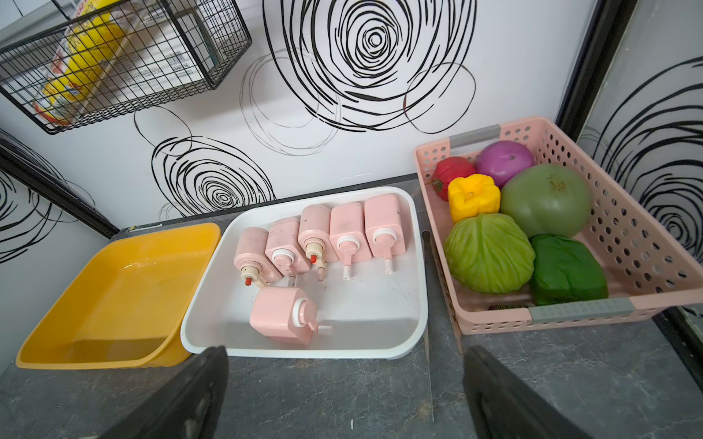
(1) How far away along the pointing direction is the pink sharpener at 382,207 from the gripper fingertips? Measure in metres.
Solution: It's 0.279m.
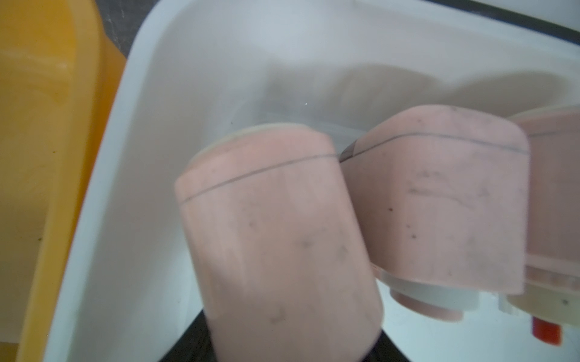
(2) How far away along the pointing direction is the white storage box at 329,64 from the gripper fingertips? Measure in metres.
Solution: It's 0.063m.
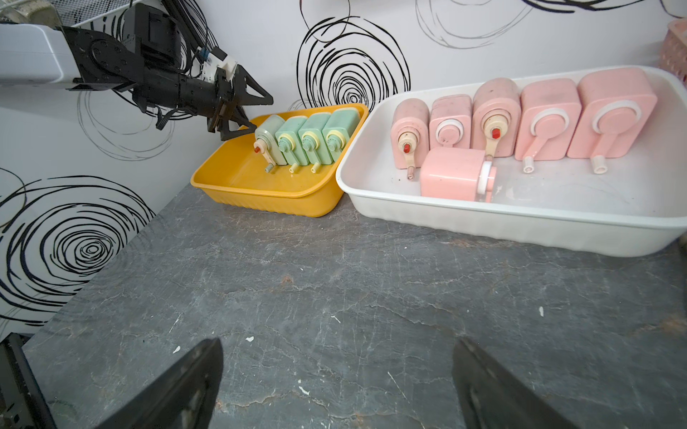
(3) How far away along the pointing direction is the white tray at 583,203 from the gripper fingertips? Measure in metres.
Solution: It's 0.191m.
